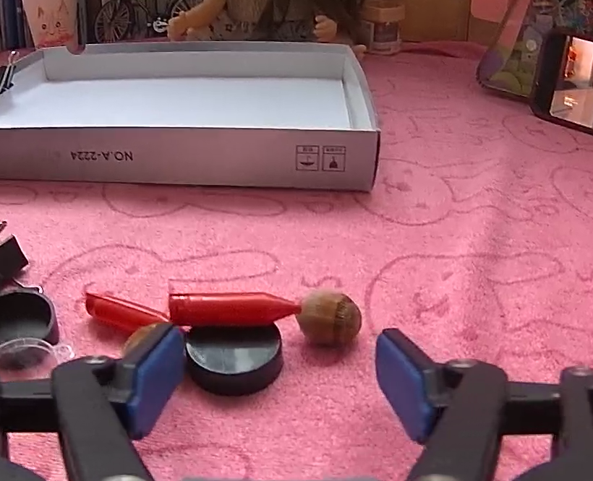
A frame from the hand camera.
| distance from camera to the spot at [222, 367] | 6.7 in |
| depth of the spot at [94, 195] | 11.1 in |
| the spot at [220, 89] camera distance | 17.5 in |
